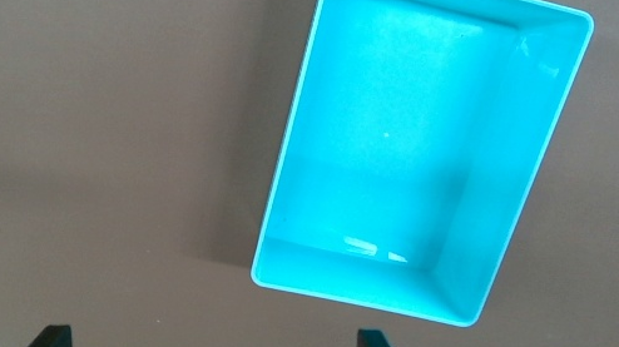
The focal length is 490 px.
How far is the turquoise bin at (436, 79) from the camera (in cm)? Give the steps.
Real size ≈ 25.0 cm
Edge pixels: (290, 115), (534, 176)
Apparent size = sqrt((534 - 290)^2 + (176 - 115)^2) = 252 px
Distance = focal length * real size / apparent size = 490 * 25.0 / 252 = 48.6 cm
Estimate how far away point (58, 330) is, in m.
0.14
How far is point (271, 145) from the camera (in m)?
0.56
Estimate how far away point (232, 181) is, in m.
0.57
